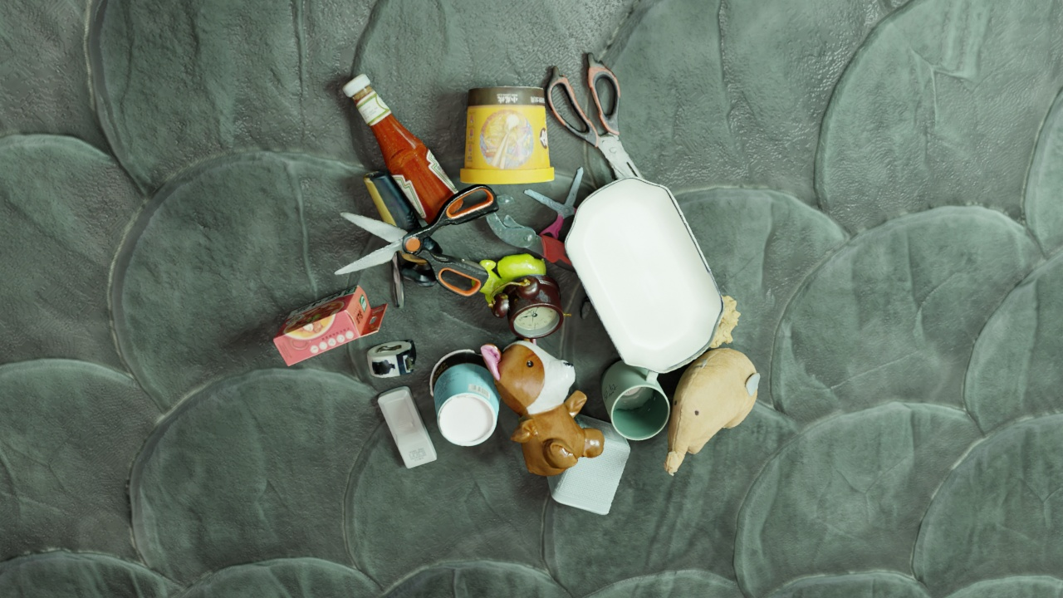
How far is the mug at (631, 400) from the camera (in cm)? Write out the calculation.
Endpoints: (635, 367), (635, 440)
Physical size: about 10.5 cm
Size in pixels = 440 - 367 = 73 px
Focal length: about 760 px
Depth = focal length * physical size / size in pixels = 760 * 10.5 / 73 = 109.3 cm
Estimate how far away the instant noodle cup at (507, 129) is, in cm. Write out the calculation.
Endpoints: (506, 86), (506, 184)
Physical size: about 12.2 cm
Size in pixels = 184 - 86 = 98 px
Depth = focal length * physical size / size in pixels = 760 * 12.2 / 98 = 94.6 cm
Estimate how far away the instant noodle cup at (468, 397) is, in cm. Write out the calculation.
Endpoints: (464, 349), (464, 446)
Physical size: about 13.6 cm
Size in pixels = 446 - 349 = 97 px
Depth = focal length * physical size / size in pixels = 760 * 13.6 / 97 = 106.6 cm
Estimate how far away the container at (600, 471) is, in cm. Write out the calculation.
Endpoints: (604, 421), (574, 507)
Physical size: about 13.5 cm
Size in pixels = sqrt((604 - 574)^2 + (507 - 421)^2) = 91 px
Depth = focal length * physical size / size in pixels = 760 * 13.5 / 91 = 112.7 cm
